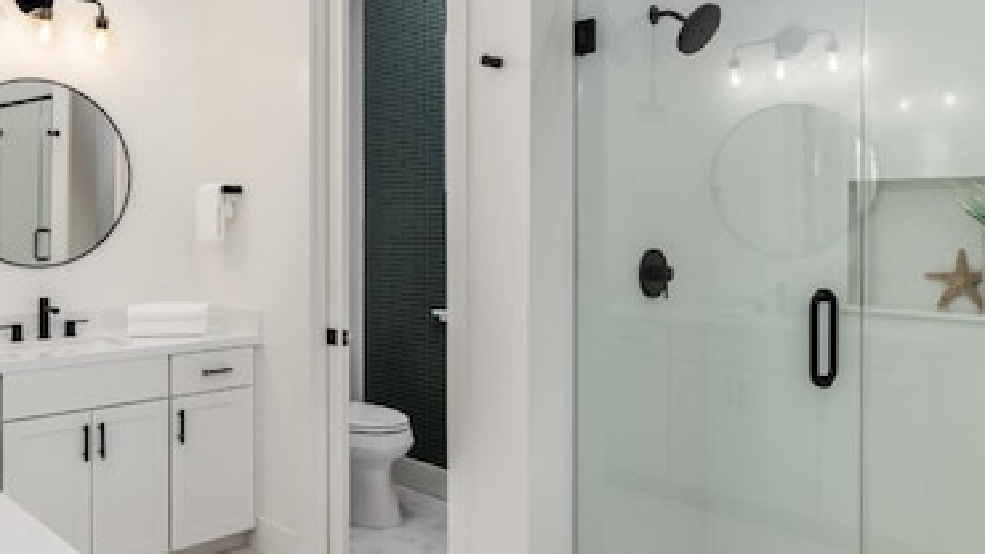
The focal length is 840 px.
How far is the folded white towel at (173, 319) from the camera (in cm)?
323.0
